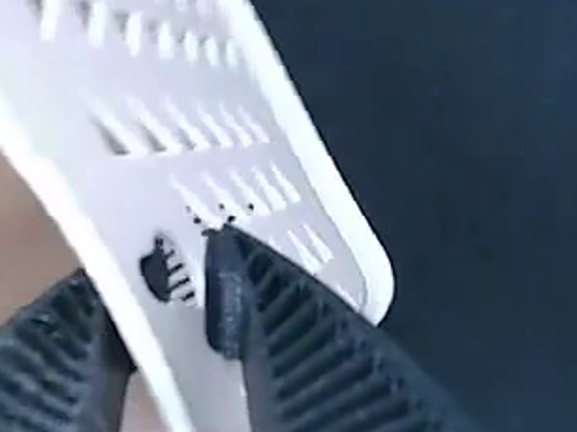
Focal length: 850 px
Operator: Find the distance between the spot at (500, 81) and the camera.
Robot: 29.1cm
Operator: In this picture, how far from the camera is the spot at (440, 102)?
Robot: 28.8cm
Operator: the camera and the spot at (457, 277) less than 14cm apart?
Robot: No
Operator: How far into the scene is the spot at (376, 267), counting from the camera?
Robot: 27.7cm
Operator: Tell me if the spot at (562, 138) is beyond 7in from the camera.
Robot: Yes
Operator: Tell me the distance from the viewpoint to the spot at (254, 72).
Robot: 27.1cm
